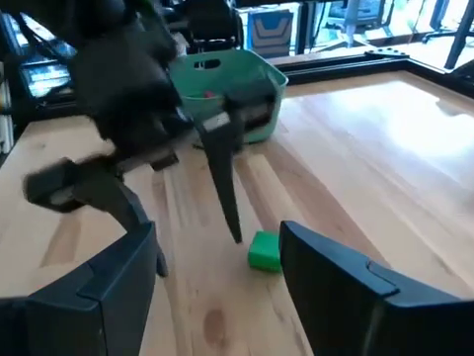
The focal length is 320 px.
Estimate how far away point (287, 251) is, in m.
0.10
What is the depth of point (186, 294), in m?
0.26
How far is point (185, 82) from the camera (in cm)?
55.3
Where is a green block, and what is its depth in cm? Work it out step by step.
Pixel: (264, 250)
Edges: (264, 230), (264, 270)
Span in the image = 270 - 230 = 40 px
Physical span ~ 3.5 cm
Depth = focal length * physical span / span in the image = 320 * 3.5 / 40 = 28.0 cm
